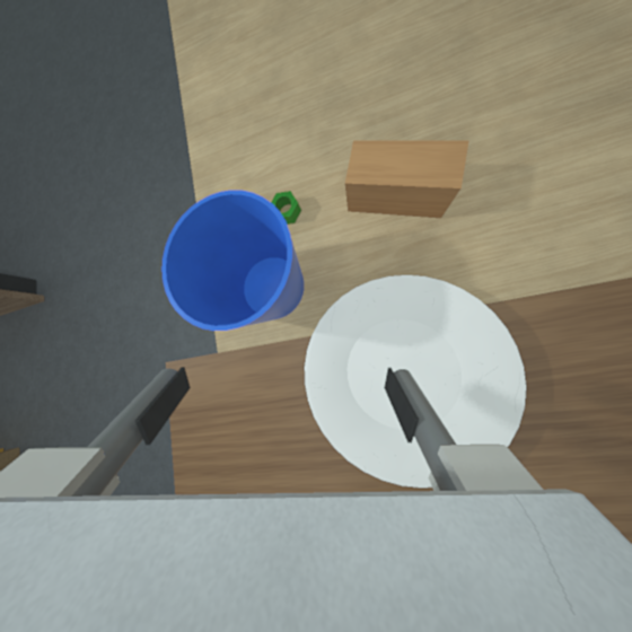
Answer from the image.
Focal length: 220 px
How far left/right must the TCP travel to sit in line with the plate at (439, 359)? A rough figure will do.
right: 11 centimetres
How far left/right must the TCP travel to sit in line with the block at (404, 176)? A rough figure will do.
right: 8 centimetres
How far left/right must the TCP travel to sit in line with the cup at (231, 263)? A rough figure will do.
left: 6 centimetres
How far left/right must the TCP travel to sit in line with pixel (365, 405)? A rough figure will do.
right: 6 centimetres
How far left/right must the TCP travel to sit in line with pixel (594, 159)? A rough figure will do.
right: 23 centimetres
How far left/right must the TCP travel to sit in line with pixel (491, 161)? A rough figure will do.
right: 17 centimetres
